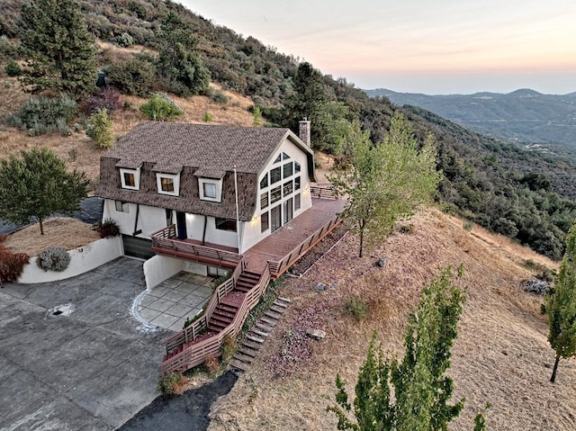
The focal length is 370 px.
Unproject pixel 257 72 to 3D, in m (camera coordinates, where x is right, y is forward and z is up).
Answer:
(-6.26, 76.19, 29.73)

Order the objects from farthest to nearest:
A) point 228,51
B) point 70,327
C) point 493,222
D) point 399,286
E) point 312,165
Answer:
1. point 228,51
2. point 493,222
3. point 312,165
4. point 399,286
5. point 70,327

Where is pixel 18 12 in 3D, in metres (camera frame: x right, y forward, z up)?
(-42.75, 58.16, 32.26)

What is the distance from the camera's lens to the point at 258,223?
21.2m

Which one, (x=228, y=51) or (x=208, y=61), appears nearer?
(x=208, y=61)

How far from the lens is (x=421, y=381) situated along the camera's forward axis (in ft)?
22.3

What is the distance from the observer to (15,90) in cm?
4456

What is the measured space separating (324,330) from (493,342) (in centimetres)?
876

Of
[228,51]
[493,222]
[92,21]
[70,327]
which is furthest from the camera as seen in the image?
[228,51]

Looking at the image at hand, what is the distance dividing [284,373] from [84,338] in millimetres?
9466

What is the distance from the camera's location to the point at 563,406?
1488cm

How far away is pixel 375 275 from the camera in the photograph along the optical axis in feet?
70.3

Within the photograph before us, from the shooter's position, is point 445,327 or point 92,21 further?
point 92,21

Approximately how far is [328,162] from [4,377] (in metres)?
38.0

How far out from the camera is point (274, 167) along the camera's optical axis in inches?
854

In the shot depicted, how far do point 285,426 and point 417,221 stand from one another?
2124 centimetres

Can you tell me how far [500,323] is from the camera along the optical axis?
2017cm

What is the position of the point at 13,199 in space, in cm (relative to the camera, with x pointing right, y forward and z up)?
(-1612, 2150, 95)

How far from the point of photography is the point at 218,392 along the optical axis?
567 inches

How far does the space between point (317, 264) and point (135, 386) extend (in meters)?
11.3

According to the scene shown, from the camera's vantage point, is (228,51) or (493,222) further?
(228,51)

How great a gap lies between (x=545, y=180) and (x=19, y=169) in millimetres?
73788

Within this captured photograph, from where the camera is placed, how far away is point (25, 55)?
138 ft
